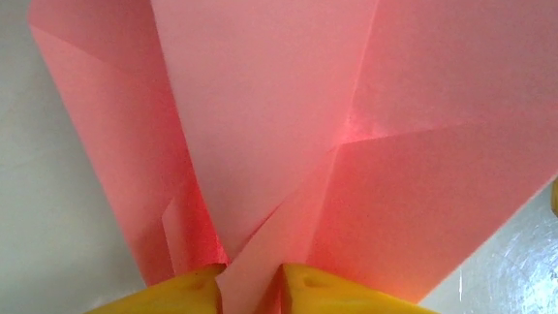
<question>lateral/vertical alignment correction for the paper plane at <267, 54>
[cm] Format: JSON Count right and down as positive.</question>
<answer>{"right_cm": 0.2, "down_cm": -5.5}</answer>
